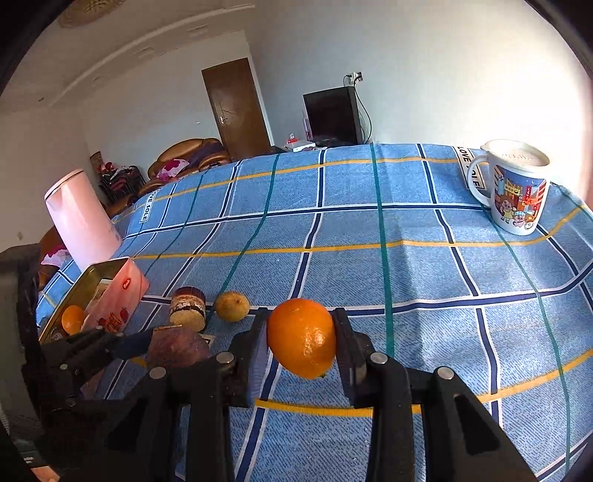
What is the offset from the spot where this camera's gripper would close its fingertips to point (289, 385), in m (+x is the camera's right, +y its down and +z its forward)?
(-0.008, 0.049, 0.004)

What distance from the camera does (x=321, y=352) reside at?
96mm

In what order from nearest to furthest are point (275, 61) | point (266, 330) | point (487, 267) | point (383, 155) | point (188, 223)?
point (266, 330), point (487, 267), point (383, 155), point (188, 223), point (275, 61)

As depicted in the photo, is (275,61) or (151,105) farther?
(151,105)

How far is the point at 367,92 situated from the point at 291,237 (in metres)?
1.529

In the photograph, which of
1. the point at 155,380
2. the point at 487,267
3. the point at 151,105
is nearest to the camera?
the point at 155,380

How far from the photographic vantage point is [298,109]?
2359 mm

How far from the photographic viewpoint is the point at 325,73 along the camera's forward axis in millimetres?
1516

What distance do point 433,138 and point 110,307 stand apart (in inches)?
54.43

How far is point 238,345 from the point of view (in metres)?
0.087

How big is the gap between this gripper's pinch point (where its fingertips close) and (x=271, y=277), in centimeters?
9.7

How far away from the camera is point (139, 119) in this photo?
2.784 meters

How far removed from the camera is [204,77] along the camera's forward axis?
2916 mm

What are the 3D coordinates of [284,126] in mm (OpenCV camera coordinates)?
(-223, -1975, 3105)

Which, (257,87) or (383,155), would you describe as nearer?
(383,155)

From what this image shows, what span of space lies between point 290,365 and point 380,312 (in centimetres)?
9.0

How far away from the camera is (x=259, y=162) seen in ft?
1.175

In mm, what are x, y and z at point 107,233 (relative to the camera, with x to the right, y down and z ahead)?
(-423, -49, 368)

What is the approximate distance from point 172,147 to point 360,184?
13.197ft

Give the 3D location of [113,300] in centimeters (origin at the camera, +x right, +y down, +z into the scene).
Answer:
(-21.2, 5.1, 19.3)

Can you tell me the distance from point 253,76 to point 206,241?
451.6 cm

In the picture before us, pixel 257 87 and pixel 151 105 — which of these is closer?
pixel 151 105

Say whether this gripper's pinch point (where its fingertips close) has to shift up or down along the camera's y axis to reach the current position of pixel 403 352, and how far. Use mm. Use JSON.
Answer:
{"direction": "down", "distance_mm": 27}

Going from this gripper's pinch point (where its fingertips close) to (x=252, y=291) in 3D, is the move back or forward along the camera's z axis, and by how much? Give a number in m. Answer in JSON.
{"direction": "forward", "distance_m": 0.081}

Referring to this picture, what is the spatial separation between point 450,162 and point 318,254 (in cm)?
24.8

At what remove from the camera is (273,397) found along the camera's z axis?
127 millimetres

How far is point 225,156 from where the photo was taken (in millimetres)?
3035
